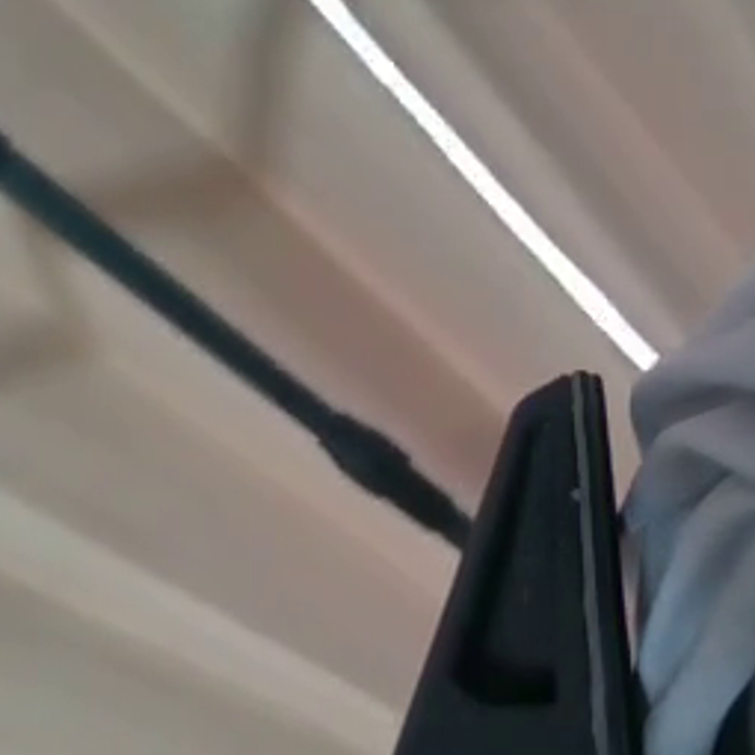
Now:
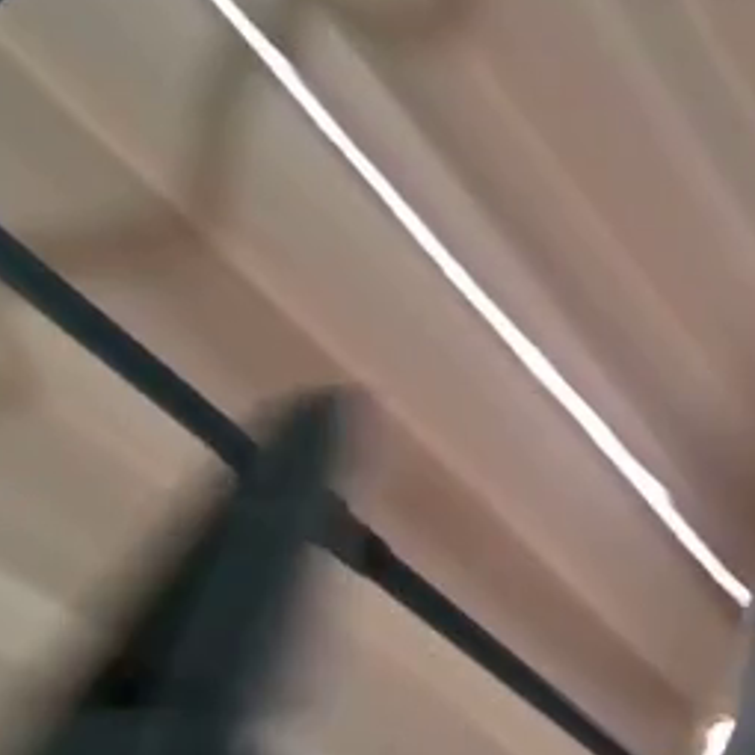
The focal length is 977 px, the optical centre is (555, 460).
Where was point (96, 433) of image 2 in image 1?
[154, 387]
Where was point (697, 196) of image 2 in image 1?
out of view
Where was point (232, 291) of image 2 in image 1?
[284, 238]
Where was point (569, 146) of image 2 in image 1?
[626, 75]
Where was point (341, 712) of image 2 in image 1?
[405, 660]
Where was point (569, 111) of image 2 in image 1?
[626, 37]
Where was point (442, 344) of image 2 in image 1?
[498, 287]
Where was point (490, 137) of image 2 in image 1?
[543, 68]
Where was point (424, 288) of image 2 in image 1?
[479, 229]
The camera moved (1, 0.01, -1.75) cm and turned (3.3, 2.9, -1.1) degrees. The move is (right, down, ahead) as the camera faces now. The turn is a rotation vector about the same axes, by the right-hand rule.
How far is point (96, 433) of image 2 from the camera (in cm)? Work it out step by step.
Match in image 1: (154, 387)
Lens distortion: small
With the camera's turn undone = (154, 387) rotated by (-3.3, -2.9, 1.1) degrees = (97, 434)
Shift in x = 97 - 96 = 1 px, too small to triangulate
Estimated depth: about 73.1 cm
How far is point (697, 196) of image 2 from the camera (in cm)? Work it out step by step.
Match in image 1: out of view, so can't triangulate
Estimated depth: about 80.3 cm
